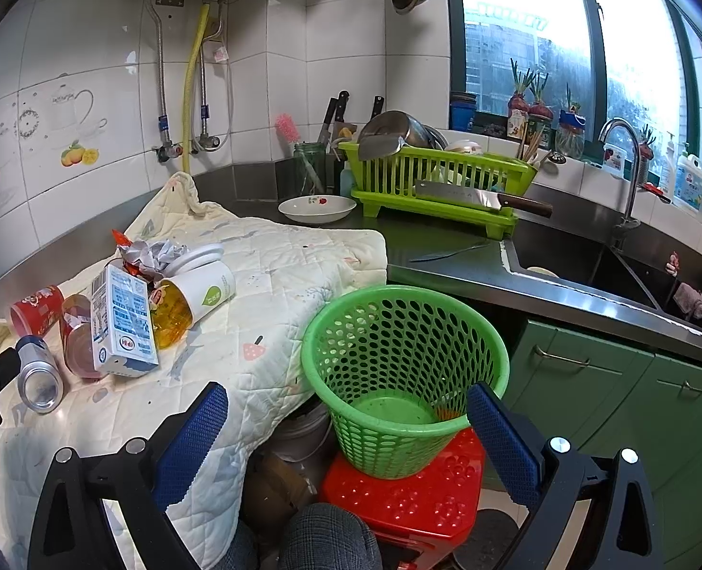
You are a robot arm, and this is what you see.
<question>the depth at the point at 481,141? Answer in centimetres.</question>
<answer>~75.7 cm</answer>
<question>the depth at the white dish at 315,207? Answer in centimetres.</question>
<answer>~73.2 cm</answer>
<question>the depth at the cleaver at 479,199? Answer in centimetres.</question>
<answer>~55.2 cm</answer>
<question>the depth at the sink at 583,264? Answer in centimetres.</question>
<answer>~72.4 cm</answer>
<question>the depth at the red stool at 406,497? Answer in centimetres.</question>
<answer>~39.1 cm</answer>
